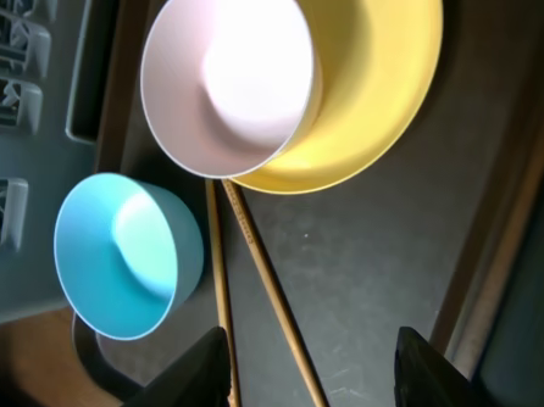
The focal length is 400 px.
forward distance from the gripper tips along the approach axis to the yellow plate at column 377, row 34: 0.192m
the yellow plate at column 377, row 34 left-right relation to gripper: Right
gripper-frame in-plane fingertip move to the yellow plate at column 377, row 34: Right by 0.041m, up by 0.072m
